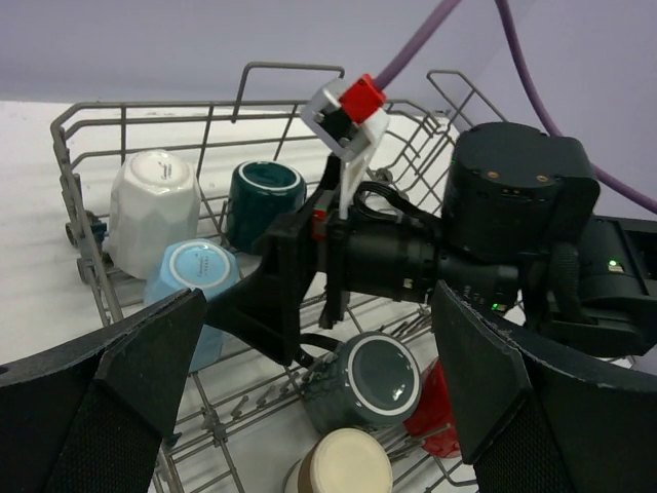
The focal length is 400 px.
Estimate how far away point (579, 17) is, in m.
0.761
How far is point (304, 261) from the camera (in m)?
0.232
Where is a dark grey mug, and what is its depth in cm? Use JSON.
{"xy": [375, 382], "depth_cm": 34.5}
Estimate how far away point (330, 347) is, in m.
0.371
